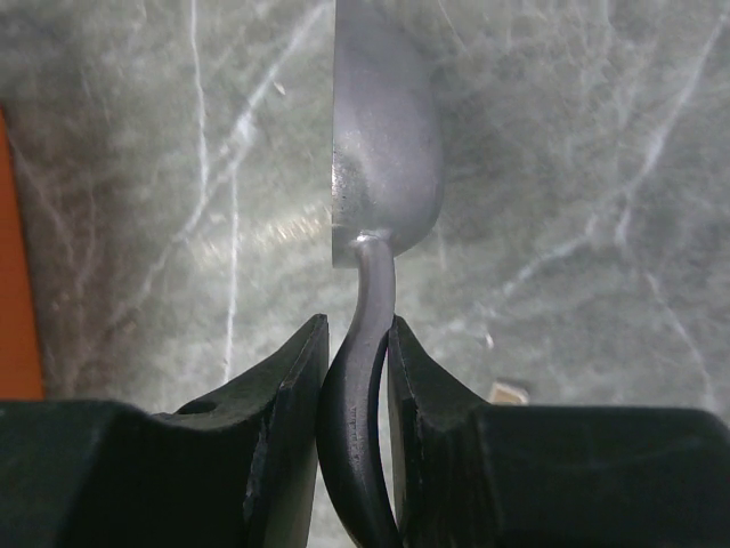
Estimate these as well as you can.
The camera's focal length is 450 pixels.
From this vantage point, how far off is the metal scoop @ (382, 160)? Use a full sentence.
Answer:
The metal scoop @ (382, 160) appears at a camera distance of 0.160 meters.
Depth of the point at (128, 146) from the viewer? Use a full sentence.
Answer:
The camera is separated from the point at (128, 146) by 0.274 meters.
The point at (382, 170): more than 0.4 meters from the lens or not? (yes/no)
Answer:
No.
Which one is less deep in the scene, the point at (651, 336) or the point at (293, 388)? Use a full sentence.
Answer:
Of the point at (651, 336) and the point at (293, 388), the one in front from the camera's view is the point at (293, 388).
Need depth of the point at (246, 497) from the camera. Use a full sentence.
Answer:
Measured from the camera, the point at (246, 497) is 0.061 meters away.
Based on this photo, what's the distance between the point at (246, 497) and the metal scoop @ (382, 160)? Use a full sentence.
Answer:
A straight line from the point at (246, 497) to the metal scoop @ (382, 160) would be 0.123 meters long.
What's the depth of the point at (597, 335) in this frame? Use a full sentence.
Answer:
The z-distance from the camera to the point at (597, 335) is 0.244 meters.
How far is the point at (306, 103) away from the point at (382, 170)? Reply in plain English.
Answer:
Straight-line distance, the point at (306, 103) to the point at (382, 170): 0.119 meters.
